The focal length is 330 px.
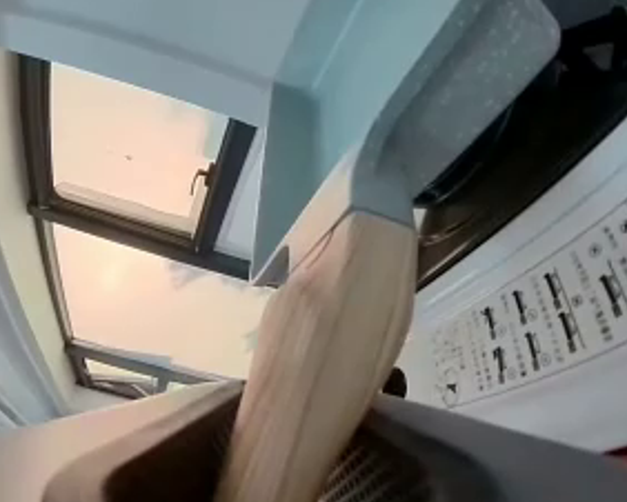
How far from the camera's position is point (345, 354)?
71 mm

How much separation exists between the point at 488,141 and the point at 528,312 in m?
0.094

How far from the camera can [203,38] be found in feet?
2.336

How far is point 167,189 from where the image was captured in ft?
4.635

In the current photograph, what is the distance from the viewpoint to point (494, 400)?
121 mm

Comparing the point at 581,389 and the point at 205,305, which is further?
the point at 205,305

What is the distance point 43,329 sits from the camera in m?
1.912

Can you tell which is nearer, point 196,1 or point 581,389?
point 581,389

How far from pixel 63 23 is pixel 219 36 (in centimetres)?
42.2

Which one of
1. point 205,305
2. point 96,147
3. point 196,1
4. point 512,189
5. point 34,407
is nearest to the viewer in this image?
point 512,189

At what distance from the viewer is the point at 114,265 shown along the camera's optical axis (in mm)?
1783

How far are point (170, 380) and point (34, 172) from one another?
226.2cm

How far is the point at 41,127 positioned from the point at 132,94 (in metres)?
0.443

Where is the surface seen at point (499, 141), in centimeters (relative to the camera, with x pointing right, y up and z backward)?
(9.8, 5.6, -15.9)

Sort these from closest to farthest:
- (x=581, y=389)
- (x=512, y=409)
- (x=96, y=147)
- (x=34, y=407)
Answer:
(x=581, y=389), (x=512, y=409), (x=96, y=147), (x=34, y=407)

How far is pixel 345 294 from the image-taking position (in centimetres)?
7.1

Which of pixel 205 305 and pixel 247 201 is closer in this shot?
pixel 247 201

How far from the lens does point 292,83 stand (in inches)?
9.01

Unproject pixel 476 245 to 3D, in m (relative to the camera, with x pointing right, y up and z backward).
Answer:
(0.079, 0.002, -0.156)

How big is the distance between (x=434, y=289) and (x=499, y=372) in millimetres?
61

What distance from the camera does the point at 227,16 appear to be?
677 millimetres

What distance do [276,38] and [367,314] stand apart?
844mm

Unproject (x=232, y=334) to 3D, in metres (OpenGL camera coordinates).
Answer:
(-0.580, -0.608, -2.366)
